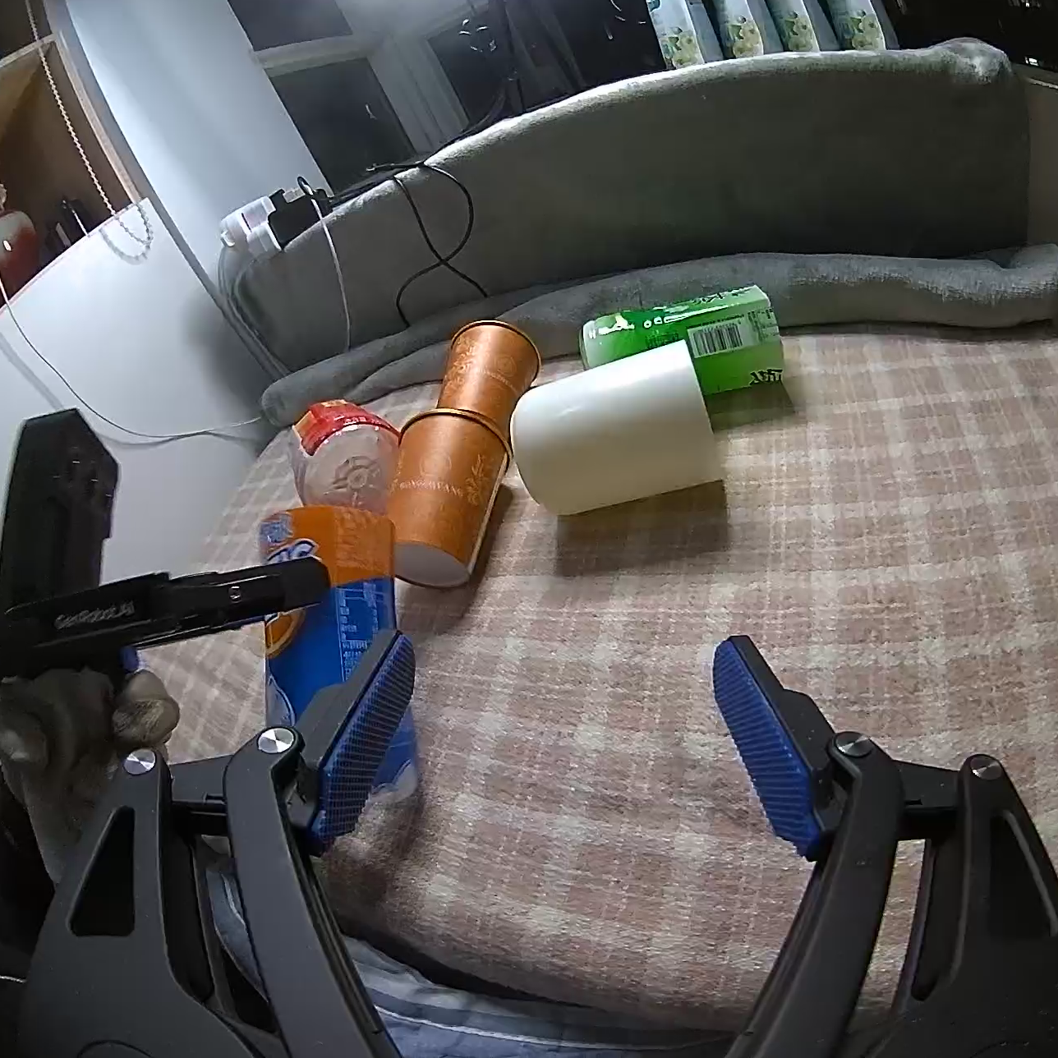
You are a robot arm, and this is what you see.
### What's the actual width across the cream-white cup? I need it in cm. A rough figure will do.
Roughly 7 cm.

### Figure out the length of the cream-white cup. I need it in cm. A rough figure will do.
Roughly 9 cm.

